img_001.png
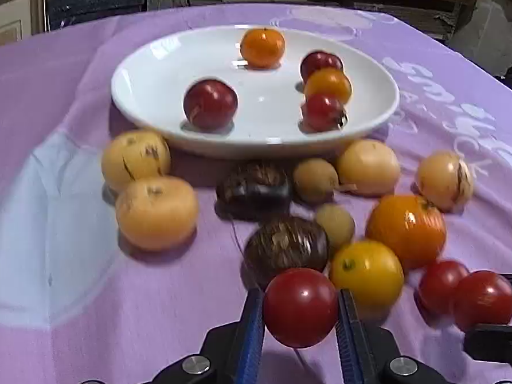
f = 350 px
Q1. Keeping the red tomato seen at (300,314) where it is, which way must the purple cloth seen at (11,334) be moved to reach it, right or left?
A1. Right.

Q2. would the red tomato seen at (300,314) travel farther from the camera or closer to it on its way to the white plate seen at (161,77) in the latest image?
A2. Farther.

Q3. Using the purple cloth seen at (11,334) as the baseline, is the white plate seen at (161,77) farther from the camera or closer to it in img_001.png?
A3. Farther.

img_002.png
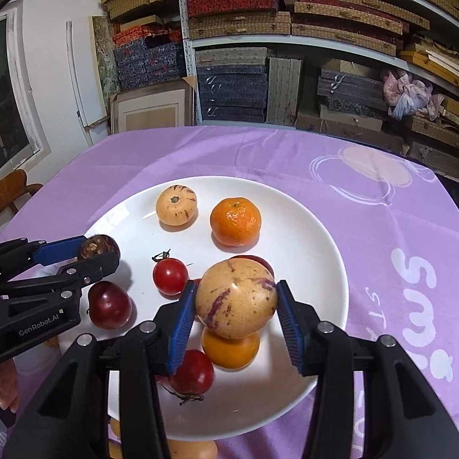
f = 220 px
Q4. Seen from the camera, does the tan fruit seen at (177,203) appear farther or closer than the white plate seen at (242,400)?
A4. Farther.

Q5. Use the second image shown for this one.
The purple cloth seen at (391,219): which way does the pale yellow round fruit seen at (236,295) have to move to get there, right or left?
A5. Right.

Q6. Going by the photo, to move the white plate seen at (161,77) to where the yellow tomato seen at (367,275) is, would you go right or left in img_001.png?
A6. Right.

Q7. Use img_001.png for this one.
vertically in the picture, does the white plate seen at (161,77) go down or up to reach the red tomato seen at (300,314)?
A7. Down.

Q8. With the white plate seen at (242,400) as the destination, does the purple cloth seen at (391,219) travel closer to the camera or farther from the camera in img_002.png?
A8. Closer.

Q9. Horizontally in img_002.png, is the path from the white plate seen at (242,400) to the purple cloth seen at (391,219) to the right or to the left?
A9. Right.

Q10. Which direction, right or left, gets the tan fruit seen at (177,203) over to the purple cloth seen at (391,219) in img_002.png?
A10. Right.

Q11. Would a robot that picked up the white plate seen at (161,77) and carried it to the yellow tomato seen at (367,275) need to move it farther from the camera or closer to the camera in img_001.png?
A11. Closer.

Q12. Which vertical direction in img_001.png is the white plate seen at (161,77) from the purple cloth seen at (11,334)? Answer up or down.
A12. Up.

